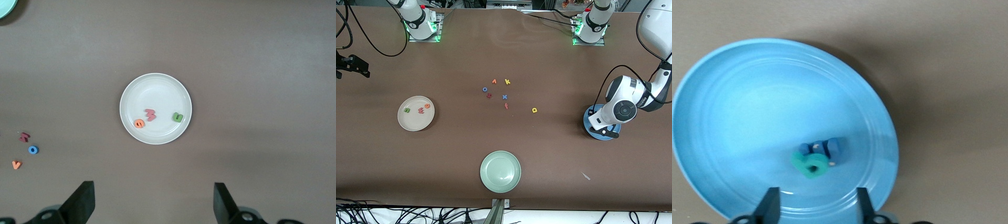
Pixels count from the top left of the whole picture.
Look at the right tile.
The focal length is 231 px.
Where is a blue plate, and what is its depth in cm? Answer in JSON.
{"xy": [729, 115], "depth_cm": 20.3}
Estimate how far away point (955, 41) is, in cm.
16.9
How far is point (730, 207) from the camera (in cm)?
23.2
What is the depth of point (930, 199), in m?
0.22
